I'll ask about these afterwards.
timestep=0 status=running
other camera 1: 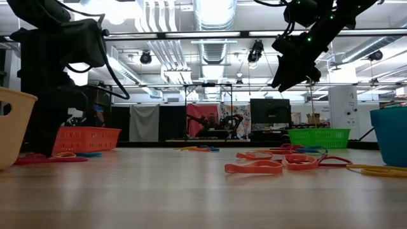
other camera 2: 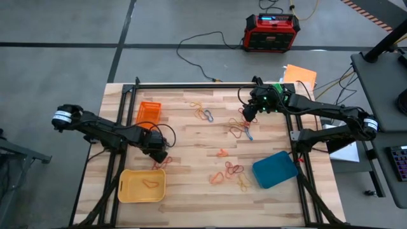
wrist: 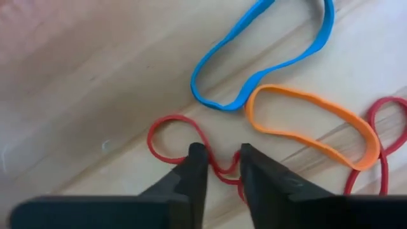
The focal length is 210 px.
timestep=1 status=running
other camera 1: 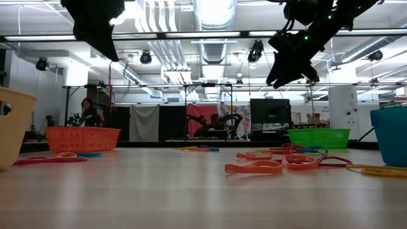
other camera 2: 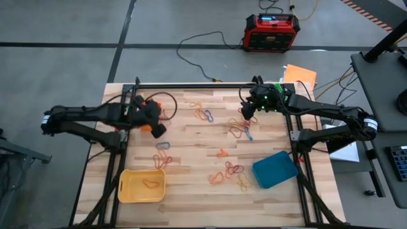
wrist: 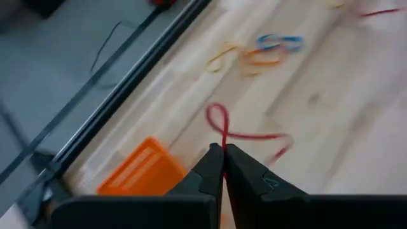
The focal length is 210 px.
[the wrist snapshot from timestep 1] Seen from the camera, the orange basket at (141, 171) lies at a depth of thirty-two centimetres.
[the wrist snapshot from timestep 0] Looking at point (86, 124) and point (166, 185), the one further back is point (86, 124).
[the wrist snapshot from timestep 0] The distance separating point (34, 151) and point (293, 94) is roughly thirteen centimetres.
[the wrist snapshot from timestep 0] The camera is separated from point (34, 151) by ten centimetres.
